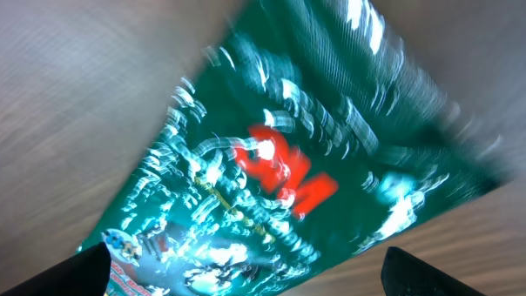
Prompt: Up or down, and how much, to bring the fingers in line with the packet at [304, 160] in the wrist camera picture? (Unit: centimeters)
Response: Up by 0.3 centimetres.

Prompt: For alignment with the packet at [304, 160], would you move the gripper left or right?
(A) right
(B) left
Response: A

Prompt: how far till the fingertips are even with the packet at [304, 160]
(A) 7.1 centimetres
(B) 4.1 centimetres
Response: A

